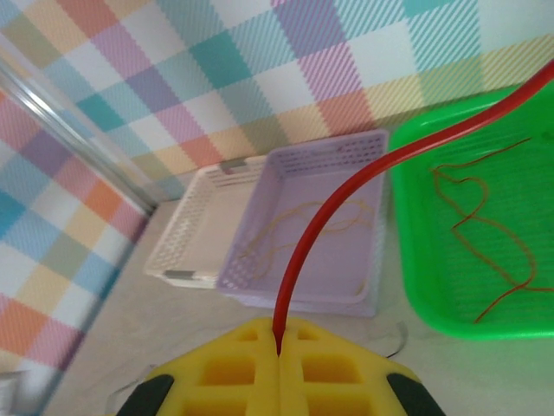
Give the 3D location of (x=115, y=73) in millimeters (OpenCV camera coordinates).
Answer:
(-315, -272, 675)

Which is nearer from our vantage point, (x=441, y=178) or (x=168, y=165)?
(x=441, y=178)

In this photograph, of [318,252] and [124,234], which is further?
[124,234]

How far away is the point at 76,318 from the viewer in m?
0.809

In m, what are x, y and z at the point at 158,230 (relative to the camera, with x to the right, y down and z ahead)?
(-0.304, 0.058, 0.904)

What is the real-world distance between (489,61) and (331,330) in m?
0.464

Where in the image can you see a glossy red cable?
(481, 119)

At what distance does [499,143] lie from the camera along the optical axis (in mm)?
560

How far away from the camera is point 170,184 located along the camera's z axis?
928 millimetres

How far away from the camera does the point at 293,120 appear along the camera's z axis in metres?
0.668

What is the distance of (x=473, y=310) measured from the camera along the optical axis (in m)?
0.432

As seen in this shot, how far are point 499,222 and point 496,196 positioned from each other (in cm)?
5.0

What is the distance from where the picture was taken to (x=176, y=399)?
57 mm

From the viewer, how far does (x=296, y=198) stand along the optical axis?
72.1cm

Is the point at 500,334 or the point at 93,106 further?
the point at 93,106

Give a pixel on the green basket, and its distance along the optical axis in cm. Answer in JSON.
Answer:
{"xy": [415, 260], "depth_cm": 42.3}

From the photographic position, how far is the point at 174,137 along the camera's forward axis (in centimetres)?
78.3

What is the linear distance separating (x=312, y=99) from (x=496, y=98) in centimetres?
29.2

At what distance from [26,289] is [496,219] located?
900mm
